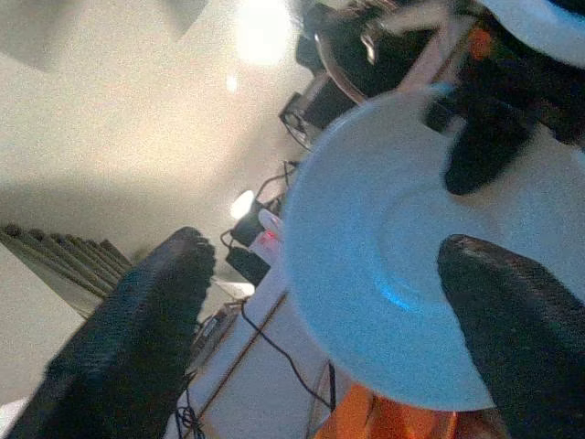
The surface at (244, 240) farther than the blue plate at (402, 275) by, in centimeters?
51.1
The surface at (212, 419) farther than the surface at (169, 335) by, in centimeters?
52.0
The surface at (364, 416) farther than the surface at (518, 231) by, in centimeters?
21.8
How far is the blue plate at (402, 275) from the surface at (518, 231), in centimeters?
7.2
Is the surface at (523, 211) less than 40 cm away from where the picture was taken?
yes
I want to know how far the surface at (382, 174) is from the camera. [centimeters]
23.5
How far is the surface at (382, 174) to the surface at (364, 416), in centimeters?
32.5
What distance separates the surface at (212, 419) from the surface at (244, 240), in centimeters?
32.3
